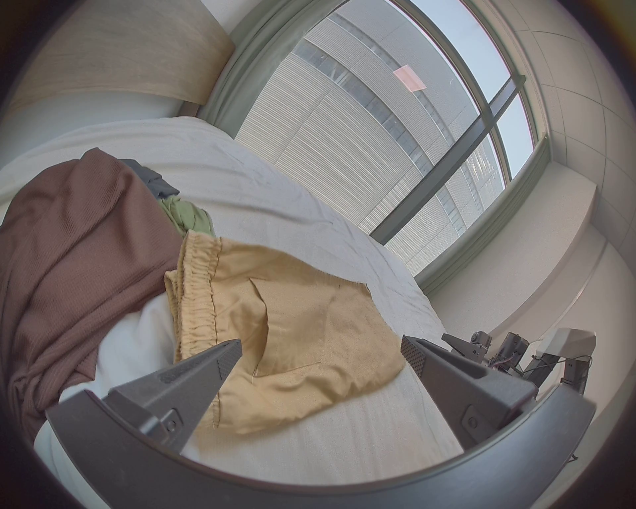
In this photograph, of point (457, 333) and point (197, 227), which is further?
point (457, 333)

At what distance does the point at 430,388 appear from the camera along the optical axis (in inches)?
2.24

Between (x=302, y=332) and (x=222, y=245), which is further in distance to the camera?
(x=302, y=332)

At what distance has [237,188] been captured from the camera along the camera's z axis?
435 mm

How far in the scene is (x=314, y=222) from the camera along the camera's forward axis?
2.113ft

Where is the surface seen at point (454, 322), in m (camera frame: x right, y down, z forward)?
(1.429, 0.696, 1.421)

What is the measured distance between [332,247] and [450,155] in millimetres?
1390

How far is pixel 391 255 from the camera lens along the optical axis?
1.318m

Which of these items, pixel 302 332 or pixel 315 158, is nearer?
pixel 302 332

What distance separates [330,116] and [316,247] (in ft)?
3.309

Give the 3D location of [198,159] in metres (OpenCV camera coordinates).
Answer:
(-0.347, -0.278, 0.395)

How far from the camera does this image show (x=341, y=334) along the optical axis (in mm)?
290

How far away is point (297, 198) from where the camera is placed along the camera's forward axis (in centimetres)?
73.4

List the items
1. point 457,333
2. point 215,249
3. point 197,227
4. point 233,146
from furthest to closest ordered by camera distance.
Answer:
point 457,333 → point 233,146 → point 197,227 → point 215,249

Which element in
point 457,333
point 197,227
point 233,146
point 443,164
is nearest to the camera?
point 197,227

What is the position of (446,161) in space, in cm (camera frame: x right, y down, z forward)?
(105.0, -76.4, 108.4)

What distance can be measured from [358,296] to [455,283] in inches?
71.65

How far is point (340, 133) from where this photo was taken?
1.014 m

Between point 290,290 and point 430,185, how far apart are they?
1445mm

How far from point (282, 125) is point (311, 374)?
4.185ft

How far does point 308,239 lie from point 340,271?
0.133 metres

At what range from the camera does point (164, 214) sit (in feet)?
0.529

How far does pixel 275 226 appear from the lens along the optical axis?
432 mm
